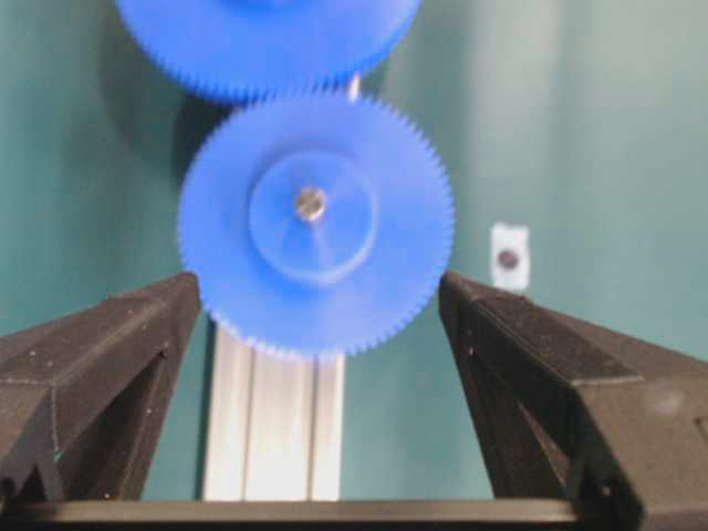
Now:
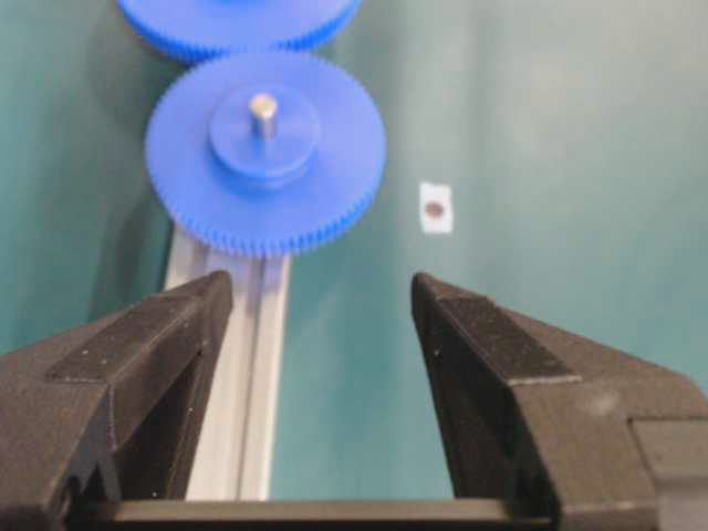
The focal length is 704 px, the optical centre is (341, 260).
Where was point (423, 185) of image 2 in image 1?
[495, 227]
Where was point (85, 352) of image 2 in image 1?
on the gripper
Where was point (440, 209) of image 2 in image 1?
[515, 258]
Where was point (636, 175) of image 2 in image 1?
out of view
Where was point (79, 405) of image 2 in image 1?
on the gripper
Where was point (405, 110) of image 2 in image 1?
[474, 128]
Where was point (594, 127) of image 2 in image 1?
[702, 143]
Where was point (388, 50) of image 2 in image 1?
[454, 44]
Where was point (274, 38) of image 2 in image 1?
[318, 73]
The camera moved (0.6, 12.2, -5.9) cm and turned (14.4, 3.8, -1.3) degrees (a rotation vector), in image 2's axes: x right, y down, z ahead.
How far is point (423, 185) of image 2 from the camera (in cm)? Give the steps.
Same point in image 1: (495, 227)
Lens distortion: small
Without the rotation = (495, 227) rotated by (-14.4, -3.8, 1.3) degrees = (448, 408)
Parallax in y = 408 - 185 = 223 px
Pixels from centre = 408 - 260 = 148 px
Depth = (focal length * move down - pixels from centre * move ahead) / parallax = (704 * 12.2 - 148 * (-5.9)) / 223 = (8588.8 - (-873.2)) / 223 = 9462 / 223 = 42.4 cm
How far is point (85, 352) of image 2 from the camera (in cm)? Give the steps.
Same point in image 1: it moves with the camera, so can't triangulate
Depth by eye: about 10.8 cm
